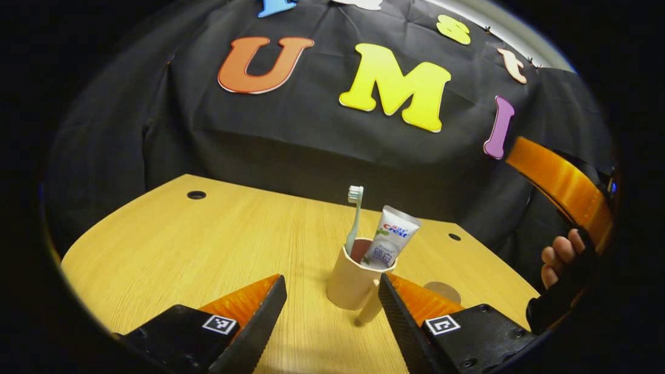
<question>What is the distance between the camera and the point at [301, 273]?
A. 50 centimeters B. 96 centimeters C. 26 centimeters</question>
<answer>C</answer>
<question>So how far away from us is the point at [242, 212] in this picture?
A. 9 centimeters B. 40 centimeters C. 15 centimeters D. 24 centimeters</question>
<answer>B</answer>
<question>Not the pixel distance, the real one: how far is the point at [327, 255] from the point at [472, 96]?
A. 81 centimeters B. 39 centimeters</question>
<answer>A</answer>
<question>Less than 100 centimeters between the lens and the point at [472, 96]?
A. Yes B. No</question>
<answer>A</answer>
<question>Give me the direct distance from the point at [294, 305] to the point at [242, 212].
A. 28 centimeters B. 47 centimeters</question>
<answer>A</answer>
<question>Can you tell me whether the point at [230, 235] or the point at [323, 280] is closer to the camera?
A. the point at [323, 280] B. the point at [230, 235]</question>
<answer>A</answer>
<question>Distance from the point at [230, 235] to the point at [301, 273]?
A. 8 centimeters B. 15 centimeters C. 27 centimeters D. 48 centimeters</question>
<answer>B</answer>
